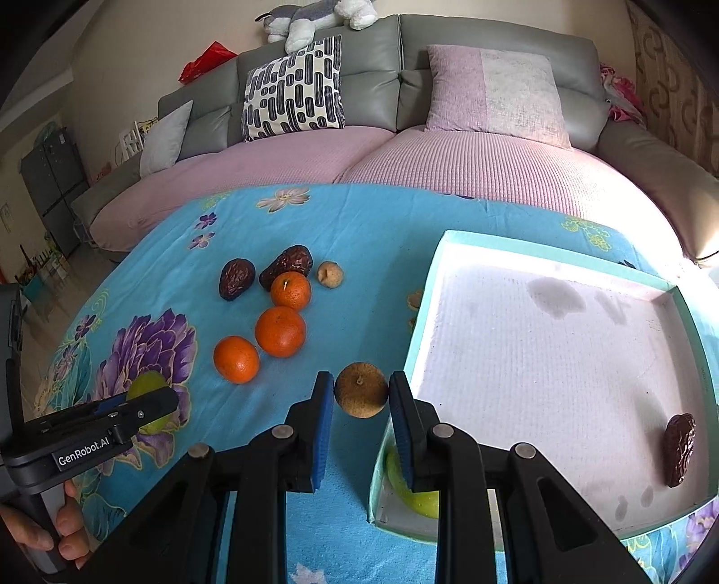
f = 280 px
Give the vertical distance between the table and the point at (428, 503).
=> 1.4 in.
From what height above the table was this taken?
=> 6.7 in.
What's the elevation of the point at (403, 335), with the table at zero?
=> 0.0 in.
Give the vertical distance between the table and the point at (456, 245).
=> 0.8 in.
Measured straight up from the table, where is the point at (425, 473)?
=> 3.5 in.
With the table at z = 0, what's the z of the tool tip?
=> 1.9 in.
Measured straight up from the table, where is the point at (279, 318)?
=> 1.0 in.
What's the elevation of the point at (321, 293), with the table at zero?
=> 0.0 in.
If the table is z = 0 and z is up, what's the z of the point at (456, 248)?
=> 0.7 in.
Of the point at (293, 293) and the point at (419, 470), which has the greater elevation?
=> The point at (419, 470).
